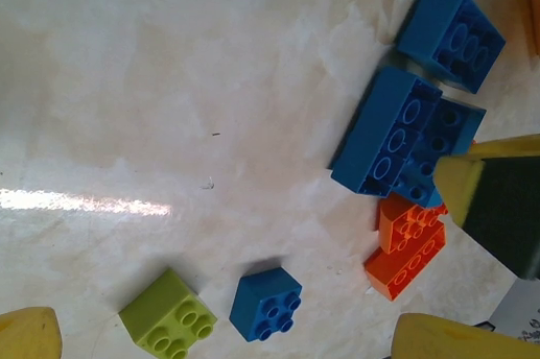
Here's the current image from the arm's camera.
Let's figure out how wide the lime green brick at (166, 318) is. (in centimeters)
The lime green brick at (166, 318): about 3.1 centimeters.
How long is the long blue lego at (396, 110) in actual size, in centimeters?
Approximately 6.2 centimeters.
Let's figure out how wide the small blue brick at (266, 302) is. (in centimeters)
roughly 4.0 centimeters
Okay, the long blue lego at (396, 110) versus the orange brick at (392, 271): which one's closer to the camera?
The long blue lego is nearer.
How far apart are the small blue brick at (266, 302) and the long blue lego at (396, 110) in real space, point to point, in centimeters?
Roughly 11.8 centimeters.
